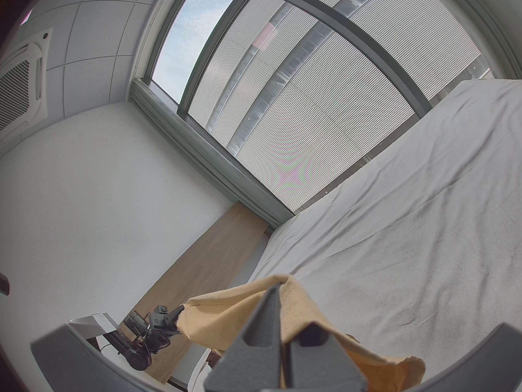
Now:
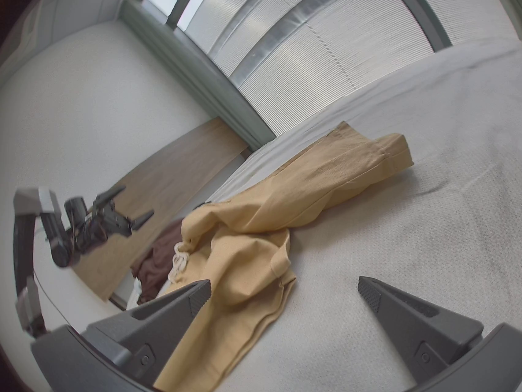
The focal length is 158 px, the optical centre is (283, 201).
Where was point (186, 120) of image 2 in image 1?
[210, 208]
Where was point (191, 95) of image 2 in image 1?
[210, 183]
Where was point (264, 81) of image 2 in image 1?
[275, 168]
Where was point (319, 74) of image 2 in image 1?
[323, 158]
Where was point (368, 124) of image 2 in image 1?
[381, 256]
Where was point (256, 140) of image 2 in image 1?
[275, 218]
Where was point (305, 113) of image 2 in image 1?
[315, 191]
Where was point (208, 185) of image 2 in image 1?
[242, 269]
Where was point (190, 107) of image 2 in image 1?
[211, 195]
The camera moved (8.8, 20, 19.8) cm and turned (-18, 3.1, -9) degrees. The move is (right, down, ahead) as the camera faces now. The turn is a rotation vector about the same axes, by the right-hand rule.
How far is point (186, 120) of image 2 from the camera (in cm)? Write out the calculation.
In image 1: (210, 208)
Lens distortion: too large to triangulate
Estimated depth ≈ 110.5 cm
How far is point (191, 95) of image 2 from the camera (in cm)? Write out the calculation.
In image 1: (210, 183)
Lens distortion: too large to triangulate
Estimated depth ≈ 115.2 cm
